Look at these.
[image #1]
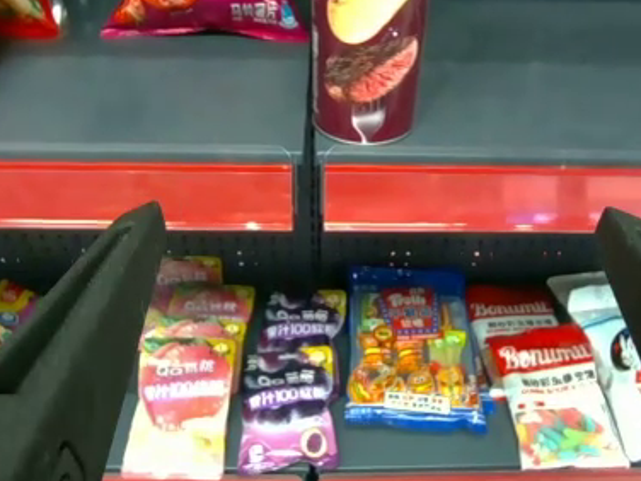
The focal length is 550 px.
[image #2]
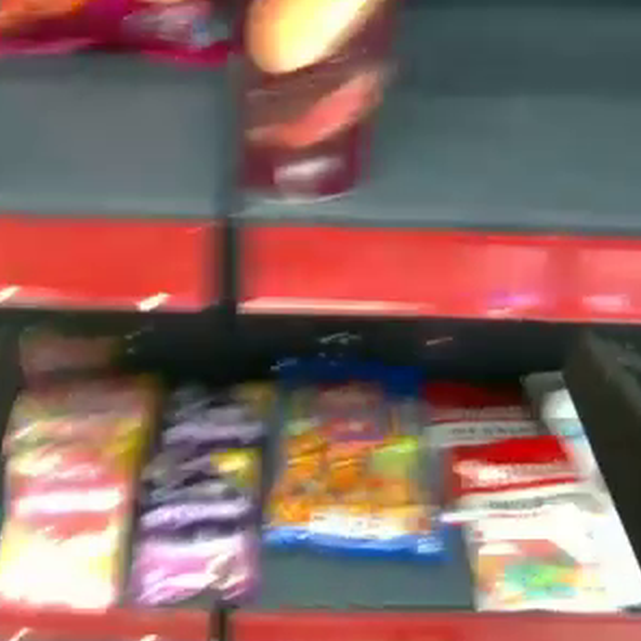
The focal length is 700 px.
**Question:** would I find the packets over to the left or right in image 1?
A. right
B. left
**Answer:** A.

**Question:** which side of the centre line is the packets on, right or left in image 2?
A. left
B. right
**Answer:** A.

